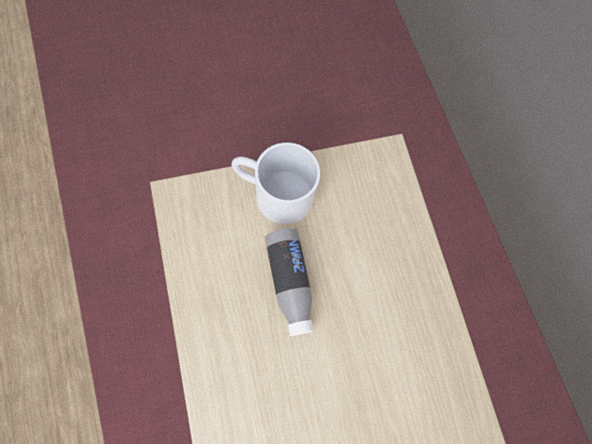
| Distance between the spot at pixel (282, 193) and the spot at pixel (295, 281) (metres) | 0.138 m |
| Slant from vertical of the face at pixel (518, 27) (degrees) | 0 degrees |
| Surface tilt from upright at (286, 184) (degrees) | 90 degrees |
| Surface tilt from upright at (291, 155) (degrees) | 0 degrees |
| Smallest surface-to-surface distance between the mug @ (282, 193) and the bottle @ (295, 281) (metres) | 0.019 m |
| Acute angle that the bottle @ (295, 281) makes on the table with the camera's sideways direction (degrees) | 78 degrees |
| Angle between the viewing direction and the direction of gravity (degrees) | 18 degrees |
